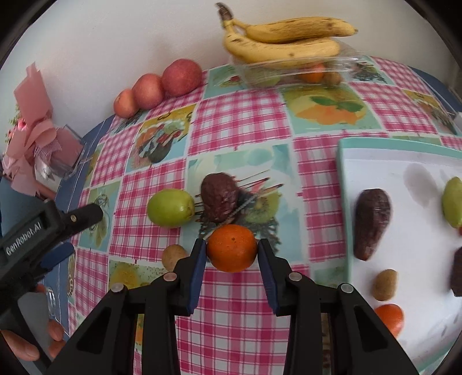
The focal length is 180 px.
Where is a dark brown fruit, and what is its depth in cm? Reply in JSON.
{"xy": [219, 196], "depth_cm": 14.8}
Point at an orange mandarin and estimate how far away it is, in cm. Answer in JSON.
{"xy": [232, 248], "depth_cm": 11.3}
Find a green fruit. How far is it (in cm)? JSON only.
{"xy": [170, 207], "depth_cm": 15.2}
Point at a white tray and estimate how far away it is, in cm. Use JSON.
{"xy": [375, 167], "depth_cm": 12.9}
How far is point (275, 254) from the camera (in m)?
0.139
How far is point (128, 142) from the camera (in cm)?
27.4
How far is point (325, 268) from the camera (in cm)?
12.0
